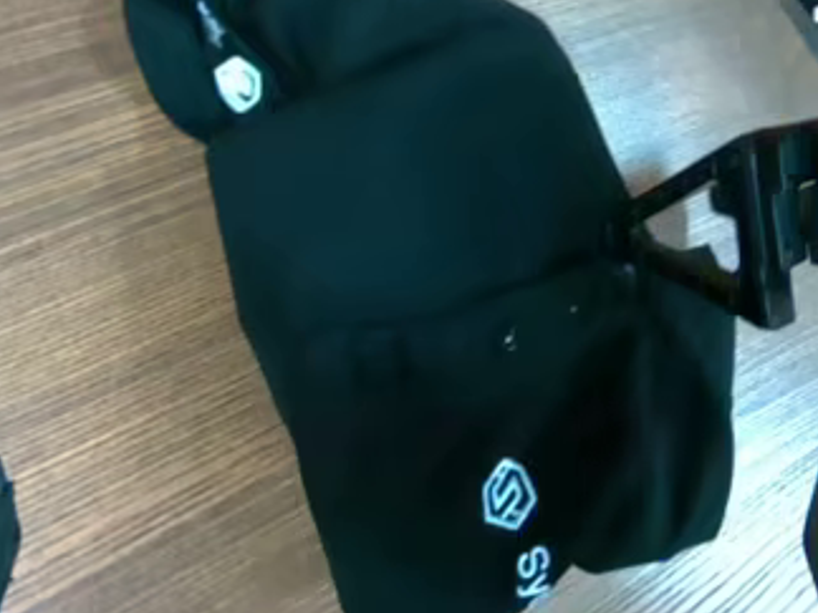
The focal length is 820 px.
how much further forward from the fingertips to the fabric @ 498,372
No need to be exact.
That'd be 15 centimetres.
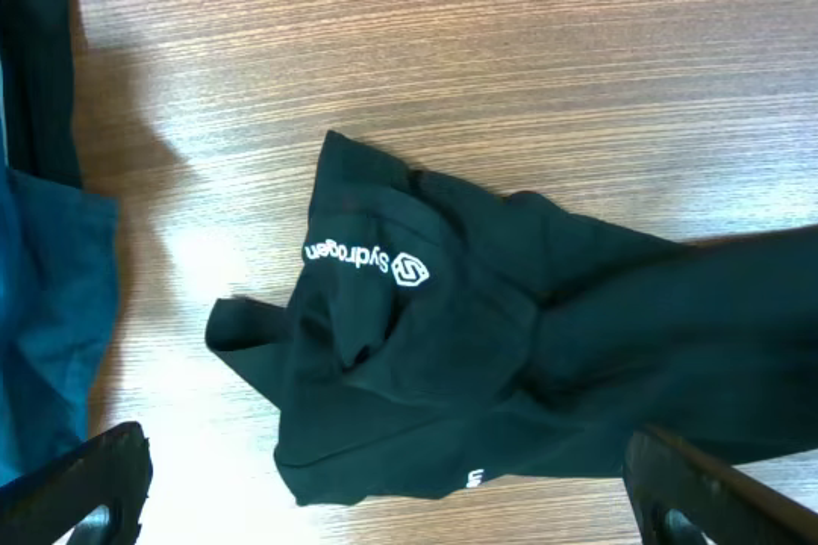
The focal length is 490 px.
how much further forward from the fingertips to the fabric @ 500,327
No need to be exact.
That'd be 17 centimetres.
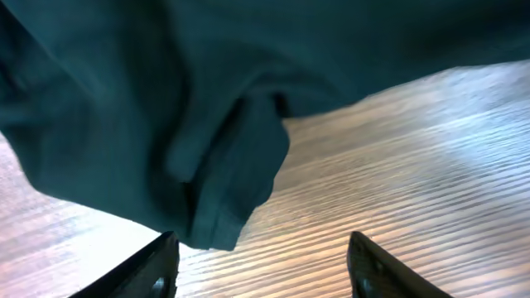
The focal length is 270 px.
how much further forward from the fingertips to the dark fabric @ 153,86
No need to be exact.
That'd be 6 centimetres.
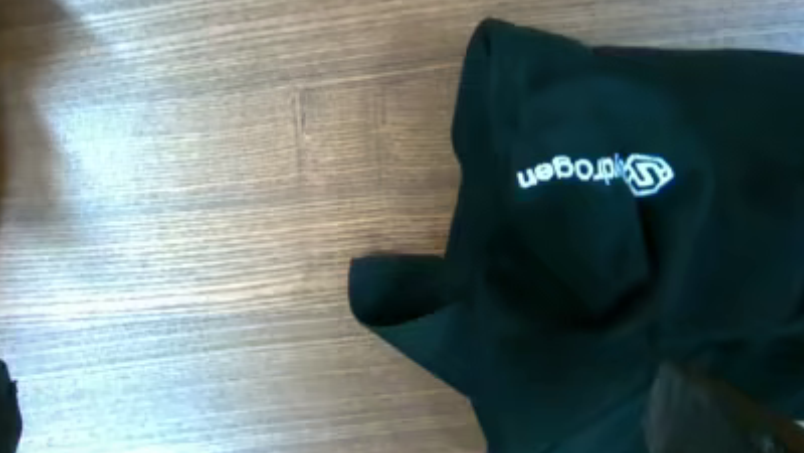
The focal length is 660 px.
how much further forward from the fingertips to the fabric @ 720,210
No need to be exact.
That'd be 18 centimetres.
